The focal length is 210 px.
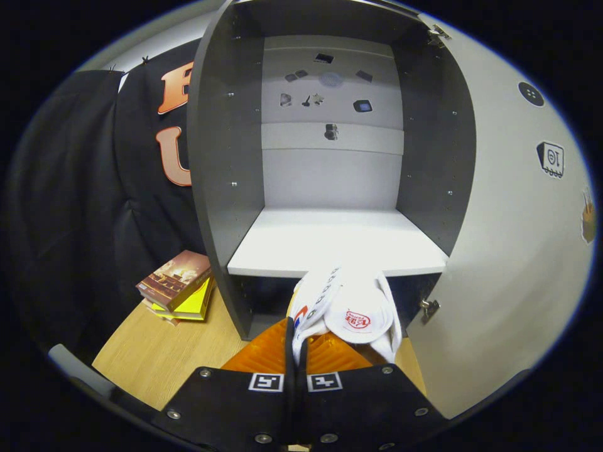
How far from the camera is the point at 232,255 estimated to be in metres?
0.285

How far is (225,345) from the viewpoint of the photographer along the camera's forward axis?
1.319 feet

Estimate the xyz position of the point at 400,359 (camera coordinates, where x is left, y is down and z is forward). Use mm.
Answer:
(-241, 361, 346)

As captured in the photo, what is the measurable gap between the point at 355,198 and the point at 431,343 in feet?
1.312

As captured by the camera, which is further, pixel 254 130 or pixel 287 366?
pixel 254 130

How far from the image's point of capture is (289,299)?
0.432 meters

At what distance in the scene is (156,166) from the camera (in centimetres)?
62.3

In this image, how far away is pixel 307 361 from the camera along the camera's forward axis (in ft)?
0.267

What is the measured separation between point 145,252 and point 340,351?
0.960 metres

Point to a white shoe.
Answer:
(357,311)

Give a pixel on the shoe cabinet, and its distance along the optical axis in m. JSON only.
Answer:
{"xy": [216, 188], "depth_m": 0.231}

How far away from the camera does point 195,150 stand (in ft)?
0.584

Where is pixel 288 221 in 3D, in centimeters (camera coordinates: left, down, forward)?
(2.5, -0.9, 39.3)

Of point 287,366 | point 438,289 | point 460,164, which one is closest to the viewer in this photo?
point 287,366

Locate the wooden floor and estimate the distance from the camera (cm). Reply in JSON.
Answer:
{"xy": [166, 351], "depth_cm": 34.4}

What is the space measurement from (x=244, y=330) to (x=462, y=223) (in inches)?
16.14

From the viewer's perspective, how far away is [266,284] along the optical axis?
47.6 centimetres

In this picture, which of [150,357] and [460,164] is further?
[150,357]

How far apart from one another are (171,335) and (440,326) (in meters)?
0.620

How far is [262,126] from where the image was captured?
417mm
